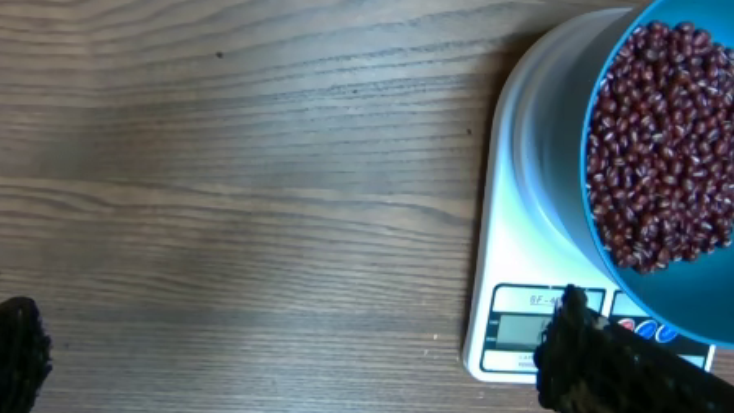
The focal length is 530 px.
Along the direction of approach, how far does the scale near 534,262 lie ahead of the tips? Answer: Around 16.9 cm to go.
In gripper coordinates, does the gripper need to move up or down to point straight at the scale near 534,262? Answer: Go down.
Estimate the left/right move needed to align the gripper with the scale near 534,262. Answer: 13.1 cm right.
